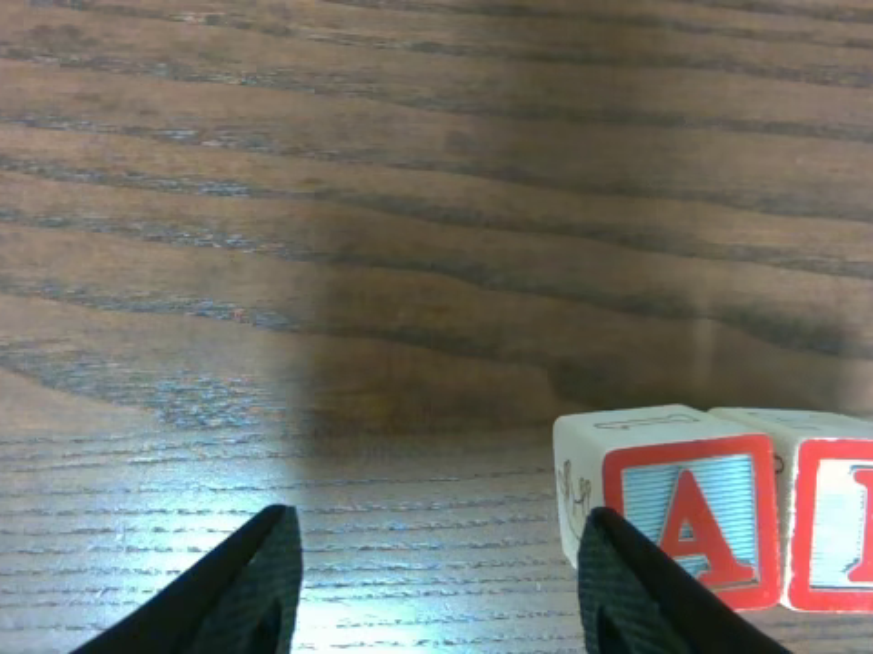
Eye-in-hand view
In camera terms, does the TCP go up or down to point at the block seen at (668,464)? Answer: Pointing the TCP at the block seen at (668,464) means moving it in the image up.
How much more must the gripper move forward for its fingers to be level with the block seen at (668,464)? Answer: For the fingertips to be even with the block seen at (668,464), the arm must advance 0.006m.
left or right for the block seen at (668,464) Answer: From the hand's current position, the block seen at (668,464) is to the right.
